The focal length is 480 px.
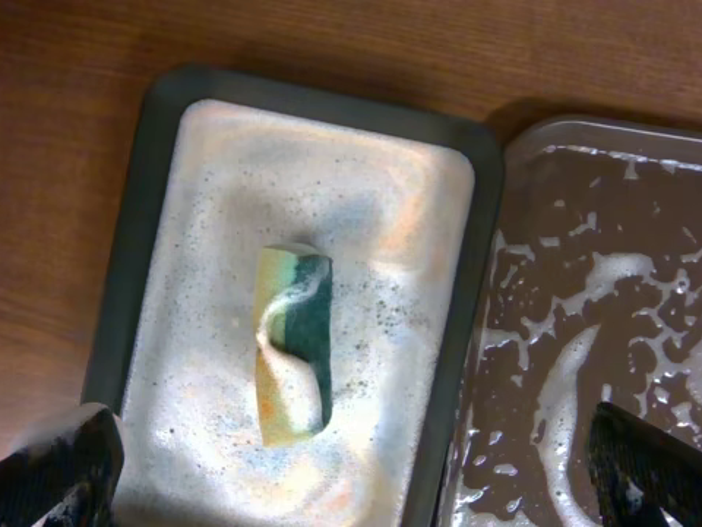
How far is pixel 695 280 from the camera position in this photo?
0.27 meters

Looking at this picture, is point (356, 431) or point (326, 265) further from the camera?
point (356, 431)

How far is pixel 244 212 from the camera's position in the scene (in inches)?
10.88

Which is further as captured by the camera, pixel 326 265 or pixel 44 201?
pixel 44 201

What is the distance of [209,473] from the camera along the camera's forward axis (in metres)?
0.28

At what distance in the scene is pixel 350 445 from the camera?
27.5cm

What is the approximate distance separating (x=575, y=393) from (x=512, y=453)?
51 mm

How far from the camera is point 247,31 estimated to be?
0.28 metres

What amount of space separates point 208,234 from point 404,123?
12.8 centimetres

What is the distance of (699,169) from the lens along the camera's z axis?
274 mm

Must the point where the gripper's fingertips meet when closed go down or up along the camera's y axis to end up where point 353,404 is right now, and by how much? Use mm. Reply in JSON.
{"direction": "down", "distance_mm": 48}

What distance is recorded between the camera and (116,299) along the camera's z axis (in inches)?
9.93

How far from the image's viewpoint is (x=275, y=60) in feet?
0.93

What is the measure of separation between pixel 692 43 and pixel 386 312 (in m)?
0.24

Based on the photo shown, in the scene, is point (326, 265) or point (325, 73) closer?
point (326, 265)

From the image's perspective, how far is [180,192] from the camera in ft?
0.91

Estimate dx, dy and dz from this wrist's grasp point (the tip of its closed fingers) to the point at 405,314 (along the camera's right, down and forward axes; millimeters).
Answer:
(32, -5, 179)

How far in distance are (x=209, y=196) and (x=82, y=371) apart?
13.0 centimetres

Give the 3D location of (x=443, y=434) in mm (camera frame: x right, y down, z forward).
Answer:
(52, 96, 267)

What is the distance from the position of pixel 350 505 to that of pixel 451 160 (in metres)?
0.21

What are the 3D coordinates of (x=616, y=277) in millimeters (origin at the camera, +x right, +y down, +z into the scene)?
(155, 8, 275)

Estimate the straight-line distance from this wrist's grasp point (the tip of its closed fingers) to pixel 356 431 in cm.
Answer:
19.0

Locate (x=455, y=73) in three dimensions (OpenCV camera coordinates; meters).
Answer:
(0.062, -0.112, 0.281)

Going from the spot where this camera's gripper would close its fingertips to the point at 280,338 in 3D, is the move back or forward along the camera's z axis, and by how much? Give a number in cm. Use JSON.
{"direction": "forward", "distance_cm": 13.4}

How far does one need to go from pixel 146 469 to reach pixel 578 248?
284 millimetres
